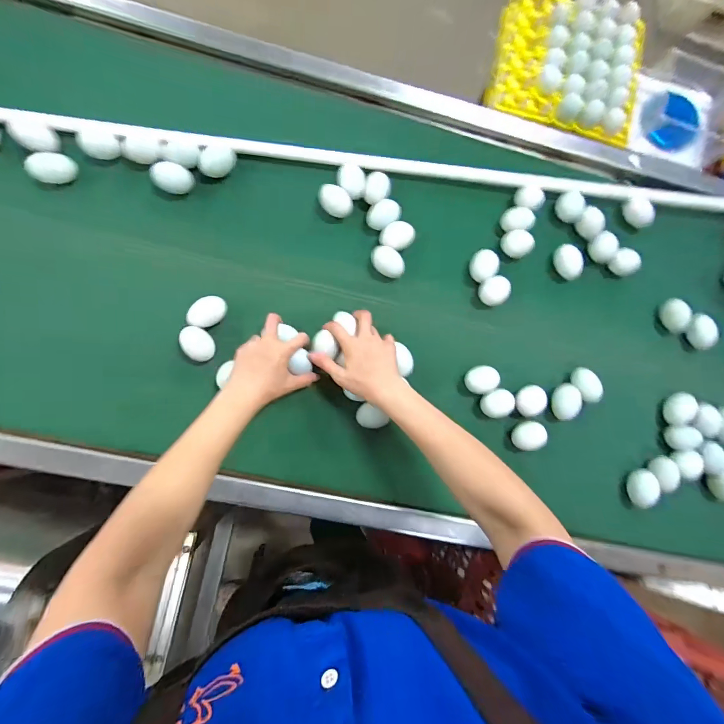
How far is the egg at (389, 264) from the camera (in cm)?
62.1
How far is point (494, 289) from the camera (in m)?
0.620
